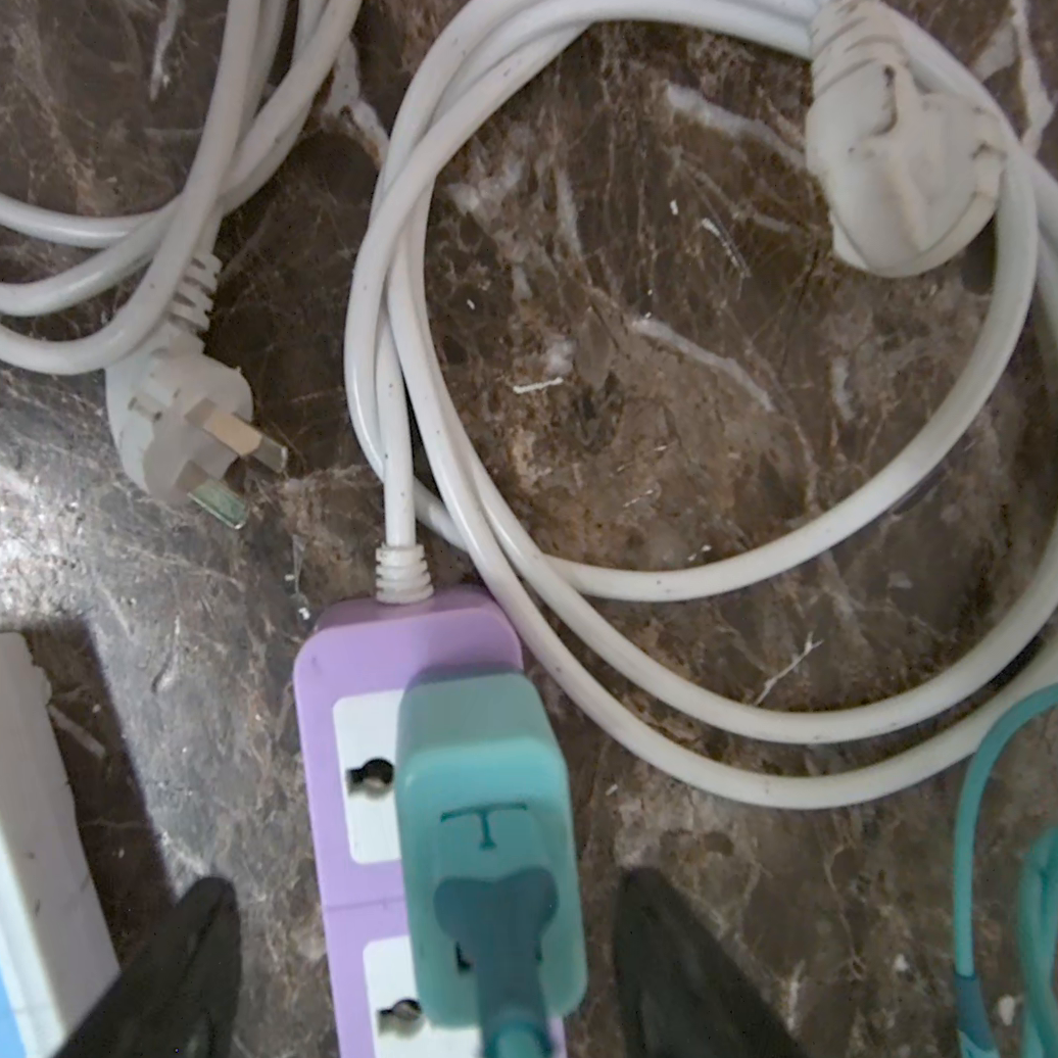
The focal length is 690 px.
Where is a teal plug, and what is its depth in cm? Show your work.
Pixel: (478, 776)
Edge pixels: (403, 880), (575, 861)
Apparent size = sqrt((575 - 403)^2 + (880 - 861)^2) = 173 px
True size ≈ 2.5 cm
Distance = focal length * true size / apparent size = 690 * 2.5 / 173 = 10.0 cm
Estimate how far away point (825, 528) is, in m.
0.159
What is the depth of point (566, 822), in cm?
9.9
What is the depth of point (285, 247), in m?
0.171
